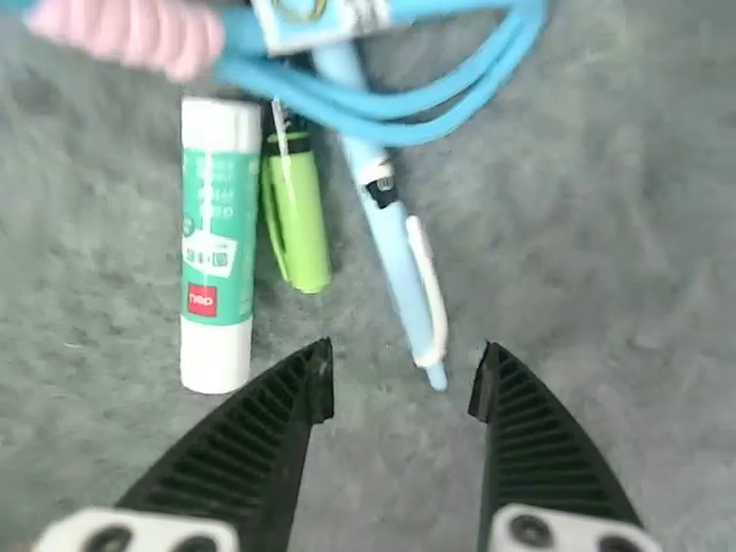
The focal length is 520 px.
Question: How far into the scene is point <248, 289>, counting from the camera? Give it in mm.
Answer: Close to 153 millimetres.

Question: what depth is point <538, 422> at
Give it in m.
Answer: I'd say 0.103 metres.

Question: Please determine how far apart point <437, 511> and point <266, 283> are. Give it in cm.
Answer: Straight line: 10.8 centimetres.

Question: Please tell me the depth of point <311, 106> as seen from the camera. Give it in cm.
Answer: That's 14.1 centimetres.

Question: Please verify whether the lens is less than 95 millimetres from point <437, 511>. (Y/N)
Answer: N

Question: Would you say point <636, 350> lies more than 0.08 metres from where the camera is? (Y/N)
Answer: Y

